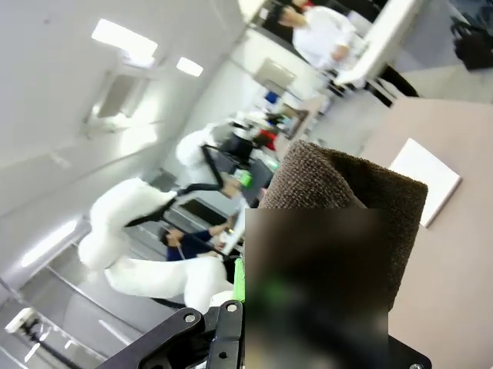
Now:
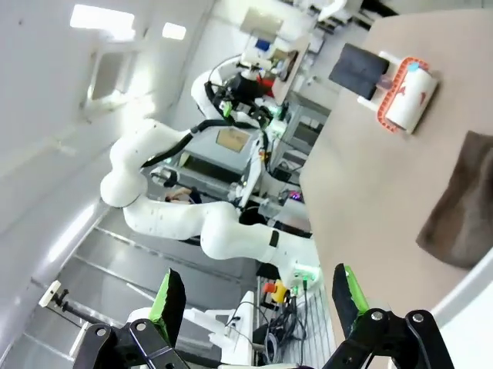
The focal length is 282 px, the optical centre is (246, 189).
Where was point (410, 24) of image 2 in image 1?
[435, 110]
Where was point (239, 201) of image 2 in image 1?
[222, 246]
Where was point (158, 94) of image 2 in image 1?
[161, 126]
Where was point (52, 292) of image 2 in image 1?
[22, 320]
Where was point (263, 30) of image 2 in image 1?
[275, 82]
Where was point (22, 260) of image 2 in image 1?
out of view
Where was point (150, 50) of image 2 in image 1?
[163, 80]
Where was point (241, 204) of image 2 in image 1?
[224, 251]
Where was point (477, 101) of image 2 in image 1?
out of view
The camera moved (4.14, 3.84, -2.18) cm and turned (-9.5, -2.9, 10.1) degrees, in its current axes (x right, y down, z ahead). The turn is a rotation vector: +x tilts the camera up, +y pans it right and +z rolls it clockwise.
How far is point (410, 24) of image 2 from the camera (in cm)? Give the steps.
In image 1: (435, 110)
Lens distortion: too large to triangulate
Depth ≈ 49.1 cm
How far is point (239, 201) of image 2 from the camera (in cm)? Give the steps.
In image 1: (222, 246)
Lens distortion: small
Corrected for the turn = (222, 246) rotated by (9.5, 2.9, -10.1) degrees = (243, 201)
Disparity in x = 243 − 239 = 4 px, too small to triangulate
Depth ≈ 260.3 cm
